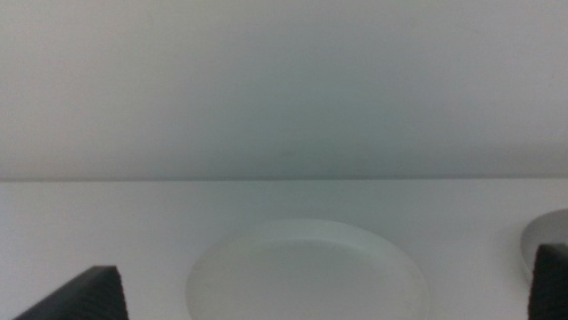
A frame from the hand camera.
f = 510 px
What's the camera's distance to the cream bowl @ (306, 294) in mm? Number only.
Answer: 406
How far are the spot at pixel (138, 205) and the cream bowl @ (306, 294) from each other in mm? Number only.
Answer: 220
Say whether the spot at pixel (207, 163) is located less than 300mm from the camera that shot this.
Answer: No
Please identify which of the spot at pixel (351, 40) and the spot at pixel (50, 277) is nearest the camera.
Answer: spot at pixel (50, 277)
